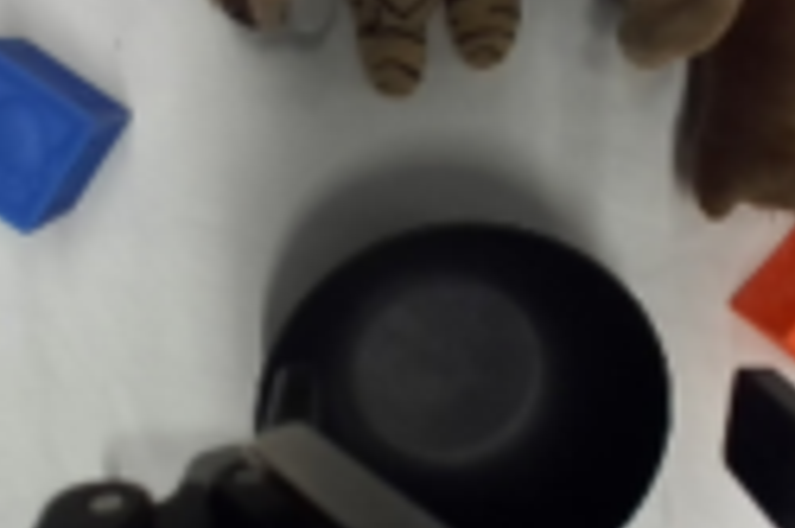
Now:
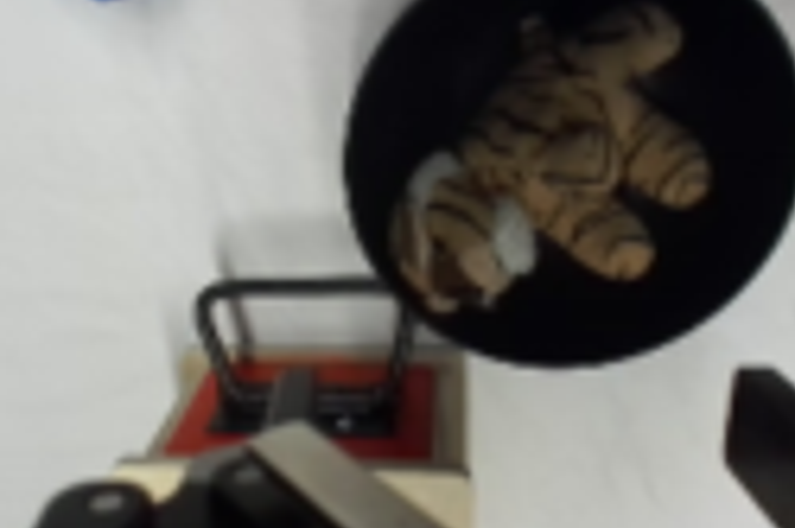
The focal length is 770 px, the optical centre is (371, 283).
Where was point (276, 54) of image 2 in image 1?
[189, 279]
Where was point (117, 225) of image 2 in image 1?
[1, 431]
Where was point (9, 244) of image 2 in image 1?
out of view
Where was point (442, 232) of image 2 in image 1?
hidden
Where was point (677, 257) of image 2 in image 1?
[555, 496]
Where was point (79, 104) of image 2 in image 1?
out of view
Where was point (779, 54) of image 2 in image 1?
[644, 336]
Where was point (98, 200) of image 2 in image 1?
out of view
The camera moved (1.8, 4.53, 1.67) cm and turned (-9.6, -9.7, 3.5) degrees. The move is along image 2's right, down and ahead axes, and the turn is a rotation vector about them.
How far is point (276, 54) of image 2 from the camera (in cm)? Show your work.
Match in image 1: (189, 279)
Lens distortion: small
With the camera's turn undone = (189, 279) rotated by (9.6, 9.7, -3.5) degrees = (317, 157)
Disparity in y = 157 - 54 = 103 px
Pixels from centre = 157 - 283 = -126 px
Depth = (focal length × move down - pixels from centre × move ahead) / disparity = (770 × 4.53 - (-126) × 1.67) / 103 = (3488.1 - (-210.42)) / 103 = 3698.52 / 103 = 35.9 cm
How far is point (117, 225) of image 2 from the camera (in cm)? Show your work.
Match in image 1: (1, 431)
Lens distortion: small
With the camera's turn undone = (1, 431) rotated by (9.6, 9.7, -3.5) degrees = (161, 312)
Disparity in y = 312 - 225 = 87 px
Pixels from centre = 312 - 283 = 29 px
Depth = (focal length × move down - pixels from centre × move ahead) / disparity = (770 × 4.53 - 29 × 1.67) / 87 = (3488.1 - 48.43) / 87 = 3439.67 / 87 = 39.5 cm
